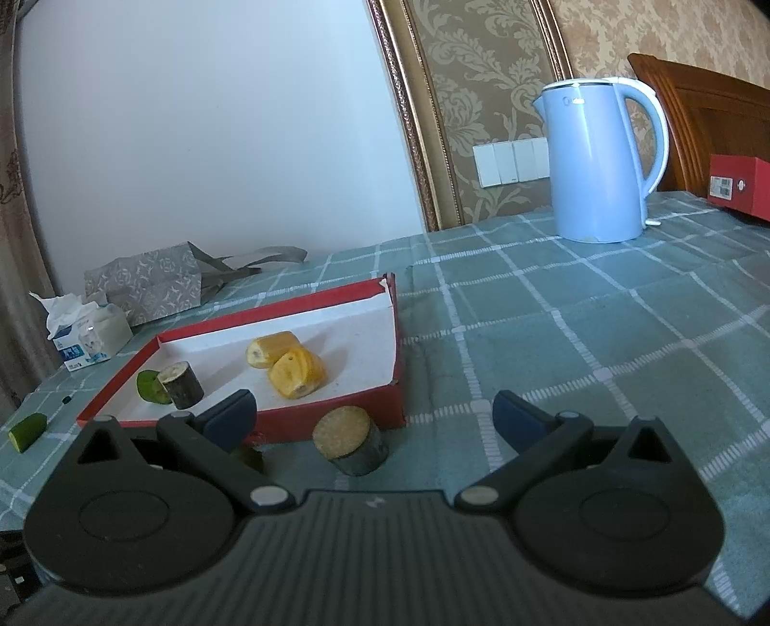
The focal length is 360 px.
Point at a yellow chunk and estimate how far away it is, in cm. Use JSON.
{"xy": [298, 372], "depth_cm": 27.9}
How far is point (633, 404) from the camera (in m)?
0.18
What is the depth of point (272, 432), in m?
0.23
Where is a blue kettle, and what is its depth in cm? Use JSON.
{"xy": [600, 188], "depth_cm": 40.8}
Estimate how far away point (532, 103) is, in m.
0.46
